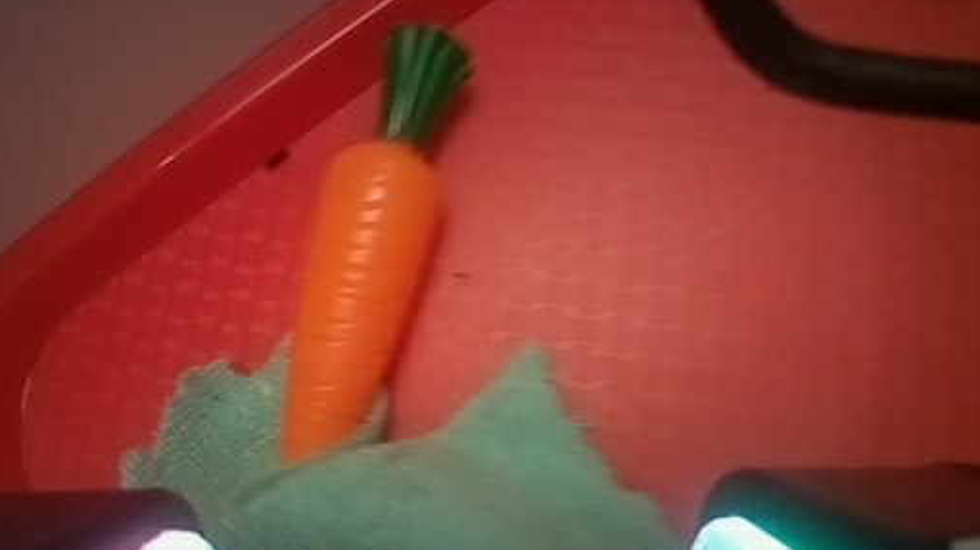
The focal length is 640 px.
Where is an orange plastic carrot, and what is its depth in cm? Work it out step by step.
Position in the image: (361, 286)
Edge pixels: (312, 232), (430, 257)
Size in pixels = sqrt((430 - 312)^2 + (257 - 232)^2) = 121 px
Real size ≈ 2.8 cm
Distance = focal length * real size / size in pixels = 640 * 2.8 / 121 = 14.8 cm
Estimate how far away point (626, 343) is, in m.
0.150
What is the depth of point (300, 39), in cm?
16.7
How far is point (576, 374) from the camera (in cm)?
15.0
